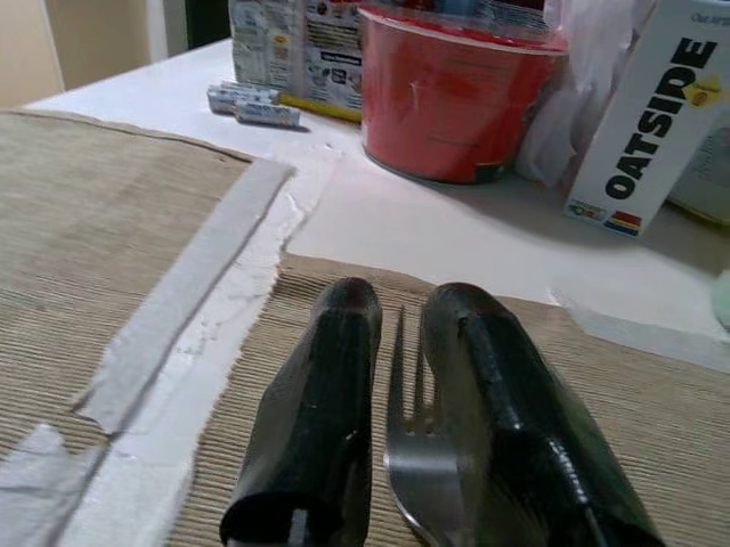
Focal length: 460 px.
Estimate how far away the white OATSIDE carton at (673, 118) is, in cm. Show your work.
True span ≈ 4.7 cm
Edge pixels: (615, 92), (706, 134)
Span in the image = √((706 - 615)² + (134 - 92)²) = 100 px
Depth = focal length · true span / span in the image = 460 · 4.7 / 100 = 21.6 cm
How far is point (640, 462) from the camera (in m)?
0.14
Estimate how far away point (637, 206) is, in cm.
25.8
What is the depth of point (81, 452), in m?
0.12
